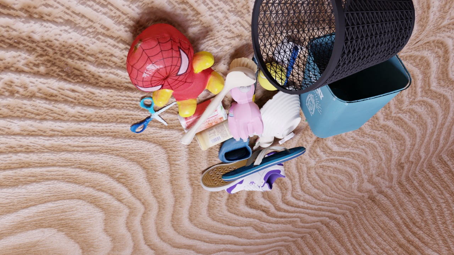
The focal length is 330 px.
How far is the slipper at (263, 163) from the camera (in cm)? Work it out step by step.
Edges: (221, 178), (304, 147)
True span across the view ≈ 28.0 cm
Span in pixels = √((304 - 221)² + (178 - 147)²) = 89 px
Distance from the camera = focal length · true span / span in pixels = 330 · 28.0 / 89 = 103.8 cm
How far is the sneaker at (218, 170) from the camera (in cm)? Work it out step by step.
Edges: (201, 174), (258, 154)
True span across the view ≈ 20.3 cm
Span in pixels = √((258 - 201)² + (174 - 154)²) = 60 px
Distance from the camera = focal length · true span / span in pixels = 330 · 20.3 / 60 = 111.7 cm
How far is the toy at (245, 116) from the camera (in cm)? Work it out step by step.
Edges: (234, 87), (246, 141)
True span across the view ≈ 13.4 cm
Span in pixels = √((246 - 234)² + (141 - 87)²) = 55 px
Distance from the camera = focal length · true span / span in pixels = 330 · 13.4 / 55 = 80.4 cm
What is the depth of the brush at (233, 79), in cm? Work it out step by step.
Edges: (245, 57), (188, 144)
True span across the view ≈ 23.8 cm
Span in pixels = √((245 - 188)² + (144 - 57)²) = 104 px
Distance from the camera = focal length · true span / span in pixels = 330 · 23.8 / 104 = 75.5 cm
